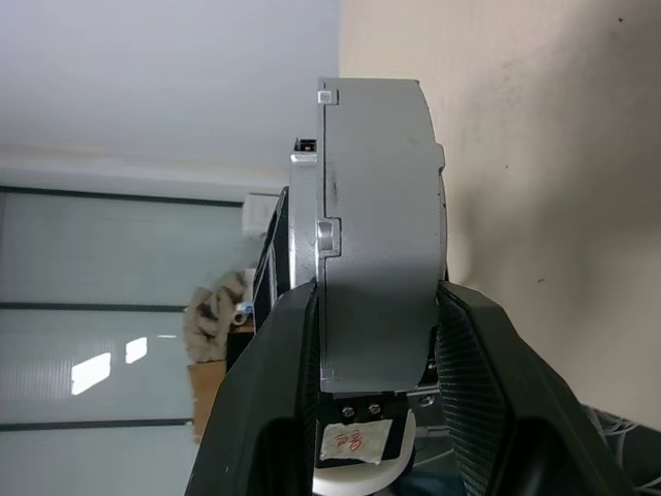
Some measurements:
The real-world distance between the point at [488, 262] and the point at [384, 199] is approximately 16.3 centimeters.
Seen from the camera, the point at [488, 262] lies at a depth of 23.1 centimeters.
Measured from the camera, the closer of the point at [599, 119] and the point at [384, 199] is the point at [384, 199].
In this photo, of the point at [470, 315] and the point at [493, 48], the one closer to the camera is the point at [470, 315].
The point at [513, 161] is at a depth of 21.1 centimeters.
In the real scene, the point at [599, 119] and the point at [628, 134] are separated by 1.6 centimeters, point to point.
